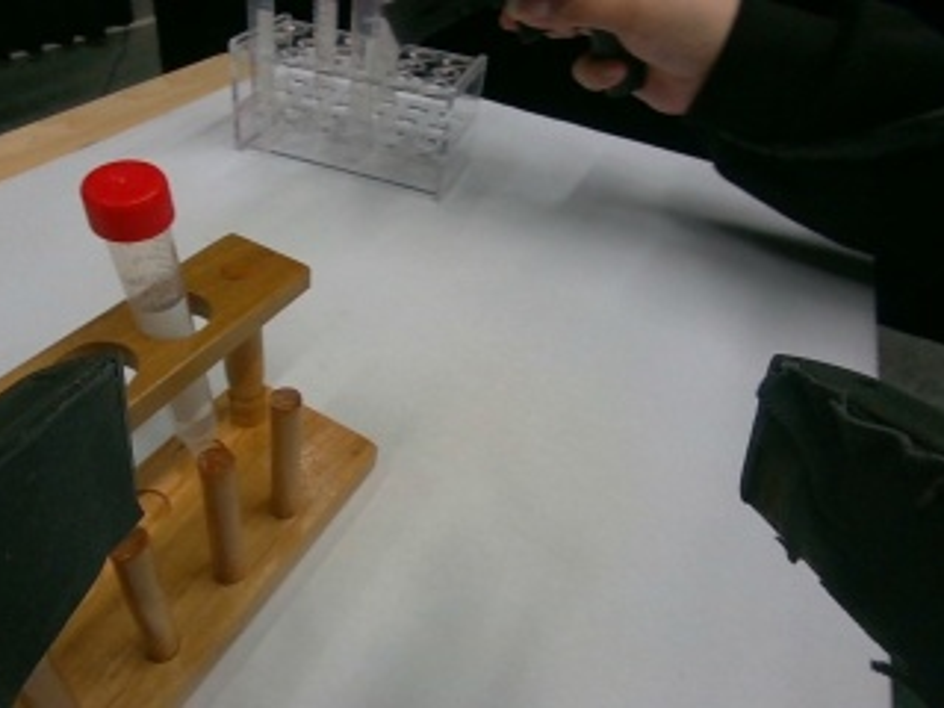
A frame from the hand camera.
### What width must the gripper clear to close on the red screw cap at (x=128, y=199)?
Around 2.0 cm, I'd say.

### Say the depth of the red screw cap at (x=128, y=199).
About 15.1 cm.

